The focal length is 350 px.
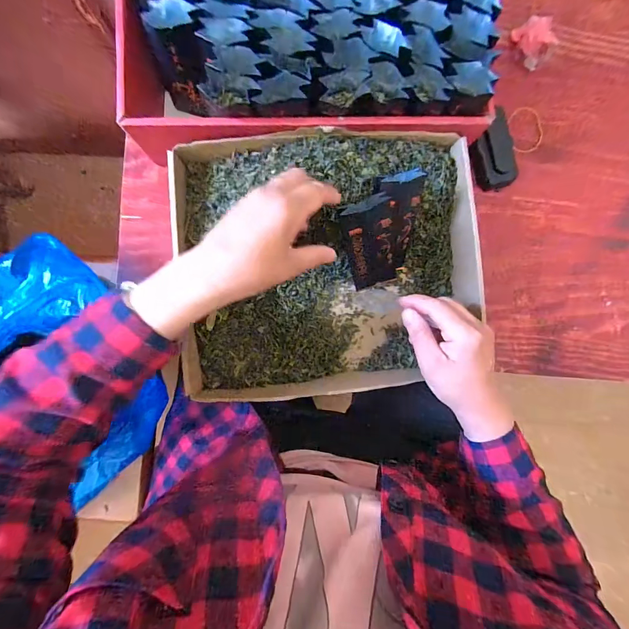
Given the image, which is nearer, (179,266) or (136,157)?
(179,266)

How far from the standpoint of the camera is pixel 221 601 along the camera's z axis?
213 mm

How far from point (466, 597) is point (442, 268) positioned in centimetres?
32.6

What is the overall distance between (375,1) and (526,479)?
0.49m

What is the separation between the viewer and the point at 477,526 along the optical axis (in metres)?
0.35

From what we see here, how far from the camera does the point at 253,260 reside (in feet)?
0.88

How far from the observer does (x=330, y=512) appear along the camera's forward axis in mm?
290

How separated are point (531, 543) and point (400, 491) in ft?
0.49

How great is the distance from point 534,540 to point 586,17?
72.1 centimetres

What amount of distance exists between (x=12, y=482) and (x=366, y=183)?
0.38 meters

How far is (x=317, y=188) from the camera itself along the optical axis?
0.29 metres

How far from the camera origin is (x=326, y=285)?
1.467ft

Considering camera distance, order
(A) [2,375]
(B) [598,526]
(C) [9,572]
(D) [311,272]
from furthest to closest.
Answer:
(B) [598,526] > (D) [311,272] > (A) [2,375] > (C) [9,572]

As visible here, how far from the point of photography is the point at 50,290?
0.34 meters

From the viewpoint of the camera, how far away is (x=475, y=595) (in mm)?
232

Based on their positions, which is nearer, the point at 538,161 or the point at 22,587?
the point at 22,587

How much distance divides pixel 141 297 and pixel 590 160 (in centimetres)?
59.9

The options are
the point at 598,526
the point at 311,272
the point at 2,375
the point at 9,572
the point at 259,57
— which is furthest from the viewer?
the point at 598,526

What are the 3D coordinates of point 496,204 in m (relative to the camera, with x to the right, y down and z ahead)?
(0.259, -0.158, 0.498)

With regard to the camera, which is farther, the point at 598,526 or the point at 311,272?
the point at 598,526

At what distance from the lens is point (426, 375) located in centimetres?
34.9

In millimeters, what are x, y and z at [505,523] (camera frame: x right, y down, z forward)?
(181, 198, 336)

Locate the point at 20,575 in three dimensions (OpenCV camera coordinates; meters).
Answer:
(-0.163, 0.145, 0.199)
